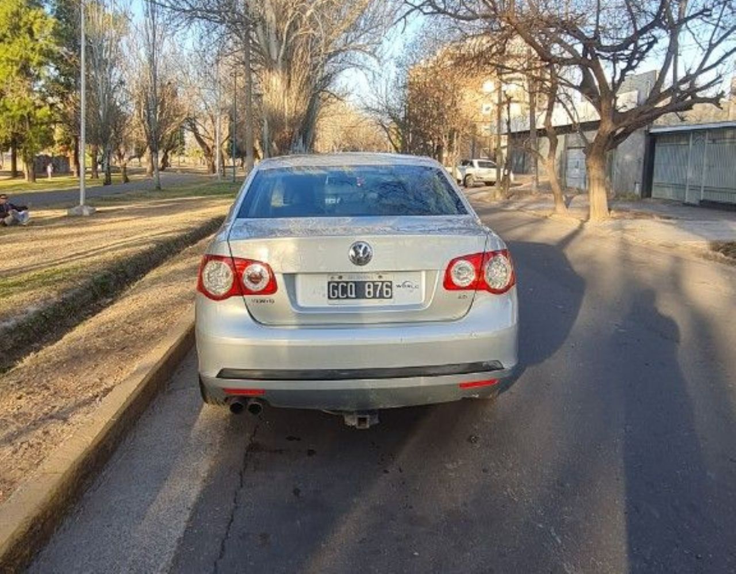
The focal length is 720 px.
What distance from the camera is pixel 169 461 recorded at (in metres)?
3.95

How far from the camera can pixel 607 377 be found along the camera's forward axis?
5.40m

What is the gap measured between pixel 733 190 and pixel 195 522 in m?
23.7

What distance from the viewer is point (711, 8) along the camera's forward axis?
54.1 ft

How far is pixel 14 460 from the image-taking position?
12.1ft

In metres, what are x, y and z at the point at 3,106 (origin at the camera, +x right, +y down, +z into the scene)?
(-24.31, -12.01, 47.75)

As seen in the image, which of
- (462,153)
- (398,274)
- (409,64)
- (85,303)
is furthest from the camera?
(462,153)

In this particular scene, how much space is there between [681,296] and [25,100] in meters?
48.9

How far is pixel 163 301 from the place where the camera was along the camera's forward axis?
7.66 meters

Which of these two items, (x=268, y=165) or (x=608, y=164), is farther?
(x=608, y=164)

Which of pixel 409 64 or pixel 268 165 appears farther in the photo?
pixel 409 64

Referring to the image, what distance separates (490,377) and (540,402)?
122 cm

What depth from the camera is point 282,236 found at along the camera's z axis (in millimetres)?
3730

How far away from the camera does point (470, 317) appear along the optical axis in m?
3.78

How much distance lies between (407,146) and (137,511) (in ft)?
151

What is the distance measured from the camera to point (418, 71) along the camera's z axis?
39219 millimetres

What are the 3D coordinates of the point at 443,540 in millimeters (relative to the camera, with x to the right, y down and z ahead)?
(332, 1113, 3150)

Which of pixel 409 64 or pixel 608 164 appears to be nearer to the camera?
pixel 608 164

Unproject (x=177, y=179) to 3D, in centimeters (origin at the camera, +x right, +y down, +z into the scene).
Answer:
(-1520, -855, 5716)

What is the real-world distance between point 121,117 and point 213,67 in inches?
257

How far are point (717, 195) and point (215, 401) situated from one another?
78.9 feet

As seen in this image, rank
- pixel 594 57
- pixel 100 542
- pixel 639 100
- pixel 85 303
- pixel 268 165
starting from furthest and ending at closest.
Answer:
1. pixel 639 100
2. pixel 594 57
3. pixel 85 303
4. pixel 268 165
5. pixel 100 542

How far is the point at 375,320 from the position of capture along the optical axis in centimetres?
369
